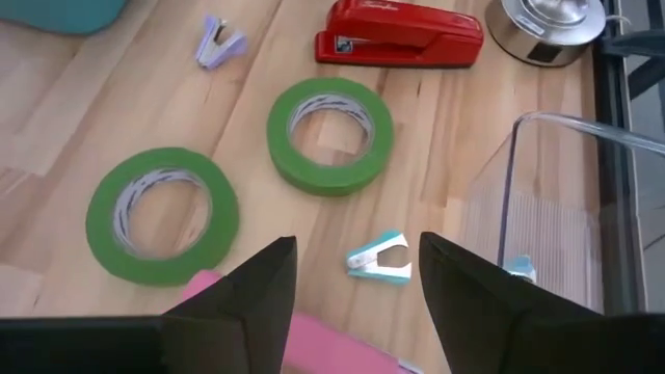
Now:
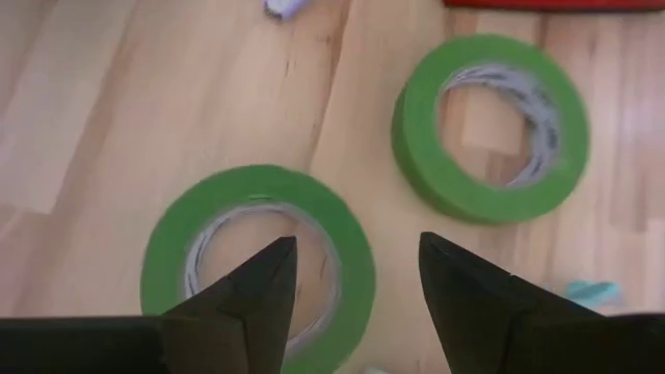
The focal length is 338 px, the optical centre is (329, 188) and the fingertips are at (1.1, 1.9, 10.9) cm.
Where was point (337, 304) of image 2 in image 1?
[208, 228]
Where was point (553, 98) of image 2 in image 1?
[371, 115]
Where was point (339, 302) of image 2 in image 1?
[209, 227]
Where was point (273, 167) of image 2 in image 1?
[182, 149]
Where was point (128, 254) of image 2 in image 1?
[87, 203]
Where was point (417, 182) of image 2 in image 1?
[276, 164]
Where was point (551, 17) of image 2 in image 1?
[390, 70]
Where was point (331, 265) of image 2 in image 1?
[208, 208]
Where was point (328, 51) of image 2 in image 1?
[235, 89]
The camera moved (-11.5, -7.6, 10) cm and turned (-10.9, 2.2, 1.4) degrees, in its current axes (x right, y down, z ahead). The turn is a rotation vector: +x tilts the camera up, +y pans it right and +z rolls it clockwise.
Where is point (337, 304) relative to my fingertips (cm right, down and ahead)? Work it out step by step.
Match in image 1: (208, 228)
Lens distortion: small
With the camera's turn undone = (208, 228) rotated by (10.9, -2.2, -1.4) degrees = (194, 167)
Parallax in x = 194 - 337 = -143 px
Pixels from centre = 194 - 329 = -135 px
Depth = (focal length · move right - pixels from centre · move ahead) / parallax = (338 · (-11.5) - (-135) · 10) / (-143) = (-3887 - (-1350)) / (-143) = -2537 / (-143) = 17.7 cm
Right of the camera = (x - centre x) · depth / focal length = (337 - 329) · 17.7 / 338 = 0.4 cm
Down from the camera = (y - centre y) · depth / focal length = (304 - 188) · 17.7 / 338 = 6.1 cm
Offset = (right, down, depth) - fingertips = (0.4, 6.1, 17.7) - (1.1, 1.9, 10.9) = (-0.7, 4.2, 6.8) cm
If I closed now, would that point be between the fingertips? no
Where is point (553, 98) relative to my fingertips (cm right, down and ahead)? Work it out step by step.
Match in image 1: (371, 115)
Lens distortion: small
With the camera's turn undone = (371, 115) rotated by (10.9, -2.2, -1.4) degrees = (357, 43)
Parallax in x = 357 - 553 = -196 px
Pixels from centre = 357 - 329 = 28 px
Depth = (focal length · move right - pixels from centre · move ahead) / parallax = (338 · (-11.5) - 28 · 10) / (-196) = (-3887 - 280) / (-196) = -4167 / (-196) = 21.3 cm
Right of the camera ≈ 14.3 cm
Down from the camera ≈ -5.8 cm
Offset = (right, down, depth) - fingertips = (14.3, -5.8, 21.3) - (1.1, 1.9, 10.9) = (13.2, -7.7, 10.4) cm
If I closed now, would that point be between the fingertips? no
